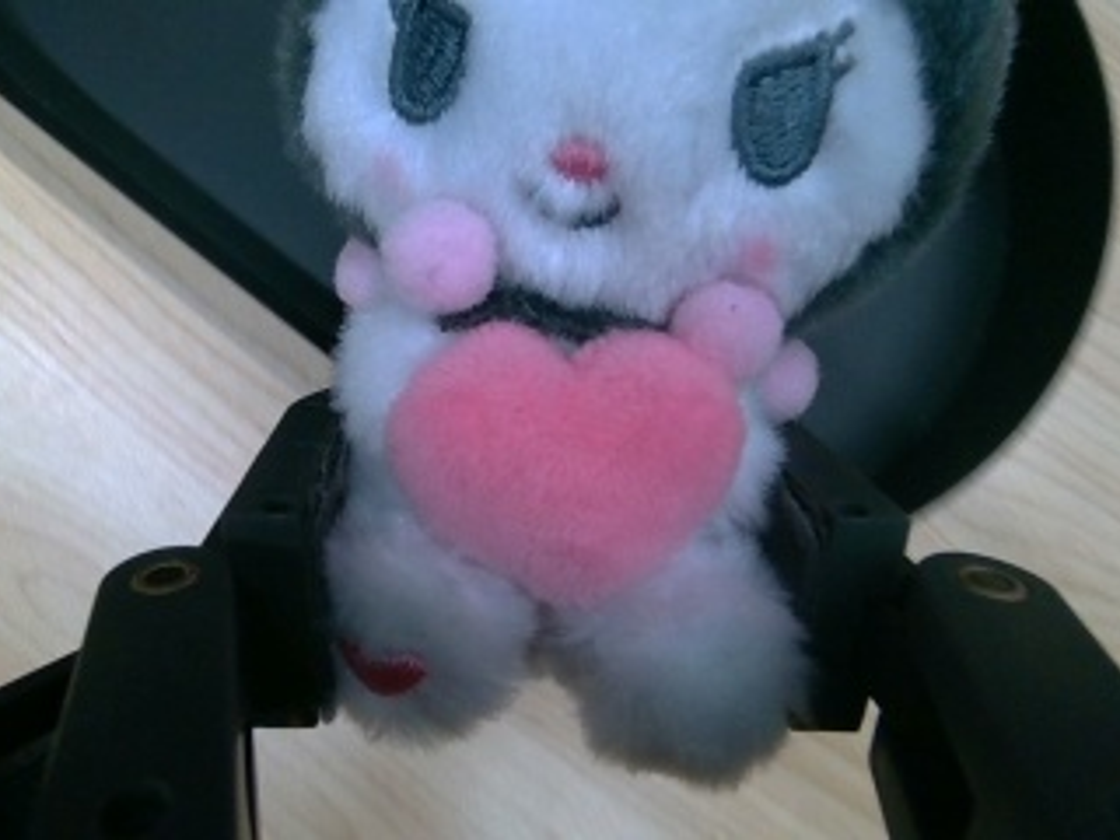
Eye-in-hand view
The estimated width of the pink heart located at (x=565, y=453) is 26 mm.
